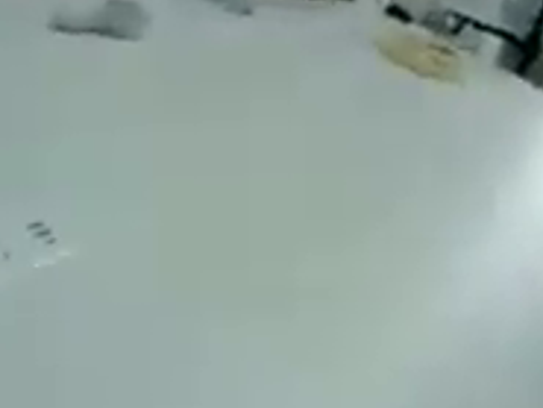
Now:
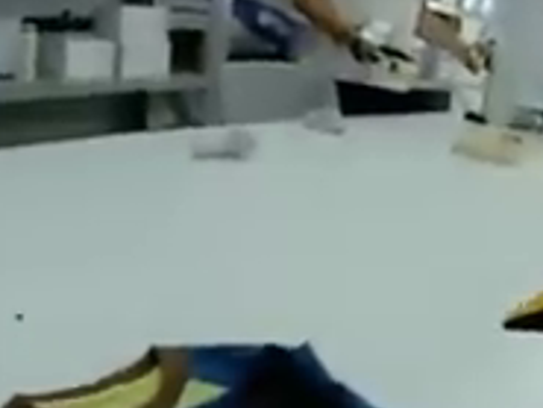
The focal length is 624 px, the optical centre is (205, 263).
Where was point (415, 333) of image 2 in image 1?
[361, 401]
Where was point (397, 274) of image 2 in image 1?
[329, 267]
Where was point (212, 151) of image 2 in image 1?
[80, 24]
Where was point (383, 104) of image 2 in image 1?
out of view
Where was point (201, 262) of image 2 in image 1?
[29, 231]
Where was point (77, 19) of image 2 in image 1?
out of view
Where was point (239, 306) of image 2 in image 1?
[79, 340]
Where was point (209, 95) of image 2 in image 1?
out of view
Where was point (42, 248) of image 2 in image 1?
out of view
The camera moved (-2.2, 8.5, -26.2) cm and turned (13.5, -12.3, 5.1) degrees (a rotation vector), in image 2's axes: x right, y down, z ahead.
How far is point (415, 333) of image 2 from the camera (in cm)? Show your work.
In image 1: (361, 401)
Lens distortion: too large to triangulate
Depth by eye ≈ 56.8 cm
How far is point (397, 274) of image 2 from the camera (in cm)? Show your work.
In image 1: (329, 267)
Lens distortion: too large to triangulate
Depth by eye ≈ 69.3 cm
